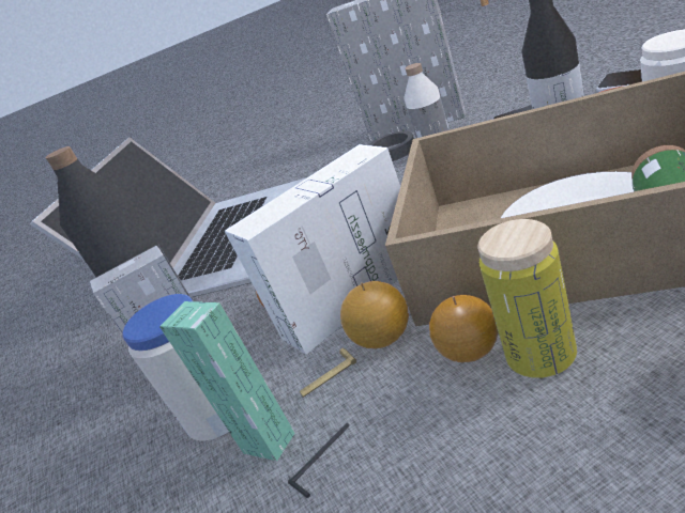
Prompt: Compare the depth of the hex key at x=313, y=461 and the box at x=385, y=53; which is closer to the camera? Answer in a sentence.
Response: It's the hex key.

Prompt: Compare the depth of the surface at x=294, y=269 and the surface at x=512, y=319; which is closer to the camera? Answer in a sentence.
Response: It's the surface at x=512, y=319.

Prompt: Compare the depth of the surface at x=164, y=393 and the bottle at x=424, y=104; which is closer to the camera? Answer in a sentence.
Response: It's the surface at x=164, y=393.

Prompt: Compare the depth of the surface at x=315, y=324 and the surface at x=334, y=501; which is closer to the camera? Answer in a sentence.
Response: It's the surface at x=334, y=501.

